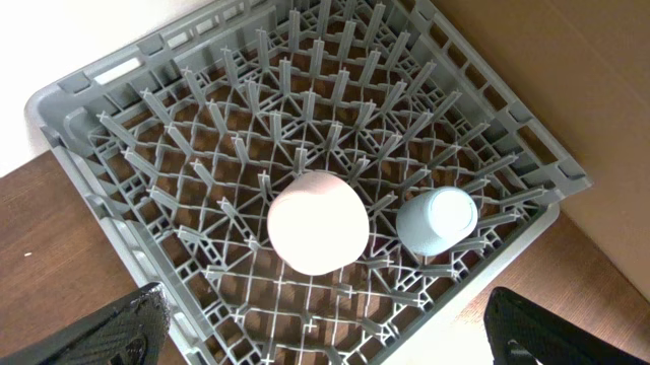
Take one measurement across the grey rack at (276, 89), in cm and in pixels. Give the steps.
Real size ≈ 48.8 cm
Opposite edges: (133, 276), (475, 53)
Apparent size = √((475 - 133)² + (276 - 53)²) = 408 px
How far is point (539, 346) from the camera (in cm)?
7.2
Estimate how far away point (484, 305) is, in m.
0.453
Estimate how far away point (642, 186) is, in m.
0.371
